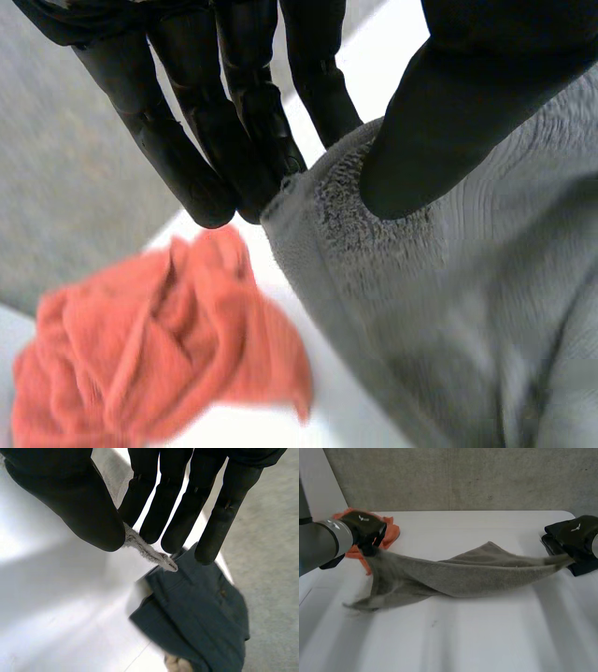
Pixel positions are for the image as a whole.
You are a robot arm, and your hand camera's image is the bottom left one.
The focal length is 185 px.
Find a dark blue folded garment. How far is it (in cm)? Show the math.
Position in the image: (196, 621)
Edge pixels: (152, 570), (243, 662)
Span in the image = √((243 − 152)² + (662 − 570)²) = 129 px
Actual span ≈ 22.0 cm
Distance from the camera = focal length × actual span / span in the image = 185 × 22.0 / 129 = 31.6 cm
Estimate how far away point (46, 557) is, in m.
0.263
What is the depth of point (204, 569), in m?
0.355
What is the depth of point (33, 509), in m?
0.264
